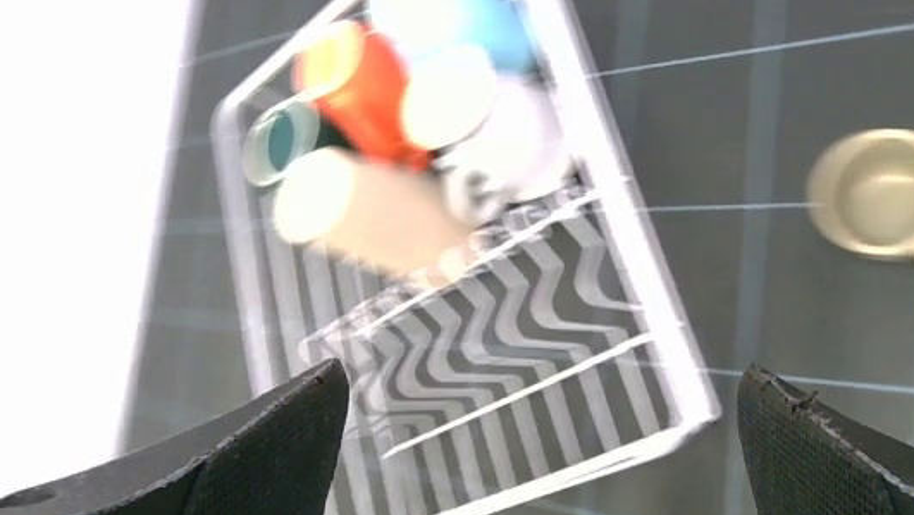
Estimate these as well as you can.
In which direction and by how much should the end effector translate sideways to align with the dish rack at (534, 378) in inches? Tell me briefly.
=> 0.5 inches left or so.
remaining end effector advance to the dish rack in inches? Tell me briefly.
=> 7.6 inches from the fingertips.
